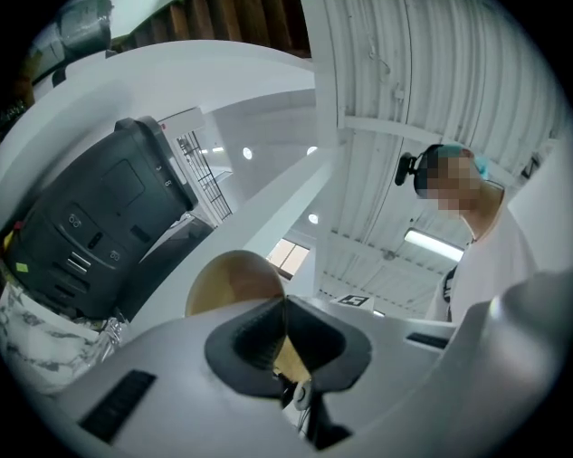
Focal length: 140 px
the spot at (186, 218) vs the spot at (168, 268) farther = the spot at (186, 218)
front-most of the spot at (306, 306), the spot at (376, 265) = the spot at (306, 306)
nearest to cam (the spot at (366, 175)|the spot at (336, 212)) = the spot at (366, 175)
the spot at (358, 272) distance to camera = 9.1 feet
